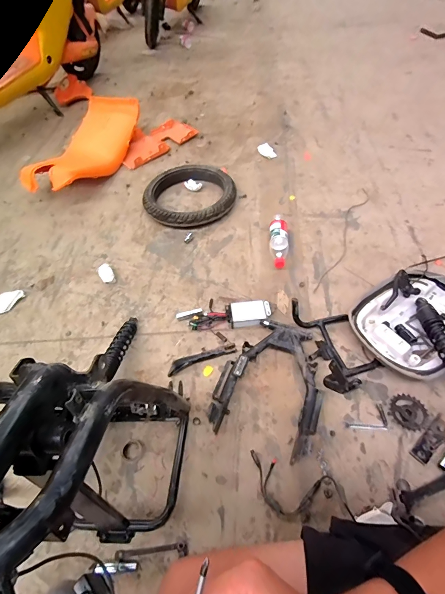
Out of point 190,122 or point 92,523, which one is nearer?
point 92,523

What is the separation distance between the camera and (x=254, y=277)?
1.033m

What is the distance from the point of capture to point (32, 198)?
1343 mm

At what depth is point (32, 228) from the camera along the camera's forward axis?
4.040 feet

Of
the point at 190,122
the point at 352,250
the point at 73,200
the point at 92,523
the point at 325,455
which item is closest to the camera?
the point at 92,523

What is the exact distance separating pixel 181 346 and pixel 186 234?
1.444 feet

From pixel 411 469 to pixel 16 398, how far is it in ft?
2.486

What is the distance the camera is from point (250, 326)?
90.4 cm

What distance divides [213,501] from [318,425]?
283 mm

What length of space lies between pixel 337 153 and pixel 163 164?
773 mm

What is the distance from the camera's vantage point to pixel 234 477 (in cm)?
69.8

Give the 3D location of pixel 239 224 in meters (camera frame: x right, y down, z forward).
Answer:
(0.063, -0.266, 1.188)

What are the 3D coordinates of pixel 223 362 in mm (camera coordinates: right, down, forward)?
(4, 175, 856)

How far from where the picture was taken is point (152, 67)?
2.122 m

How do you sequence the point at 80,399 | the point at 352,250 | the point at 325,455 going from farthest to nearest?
1. the point at 352,250
2. the point at 325,455
3. the point at 80,399

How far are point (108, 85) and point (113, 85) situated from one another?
3.4cm

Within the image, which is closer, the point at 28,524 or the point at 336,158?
the point at 28,524

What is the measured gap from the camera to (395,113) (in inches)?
62.64

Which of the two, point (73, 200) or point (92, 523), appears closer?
point (92, 523)

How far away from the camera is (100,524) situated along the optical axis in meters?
0.573

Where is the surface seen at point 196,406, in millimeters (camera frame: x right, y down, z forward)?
(-64, 269, 790)

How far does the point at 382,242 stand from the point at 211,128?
1028 mm

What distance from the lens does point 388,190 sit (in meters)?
1.244
